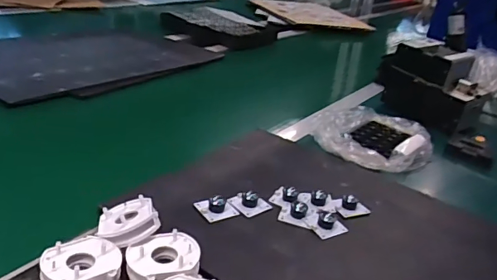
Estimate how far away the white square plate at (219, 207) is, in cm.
58.7
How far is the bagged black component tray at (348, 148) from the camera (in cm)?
86.0
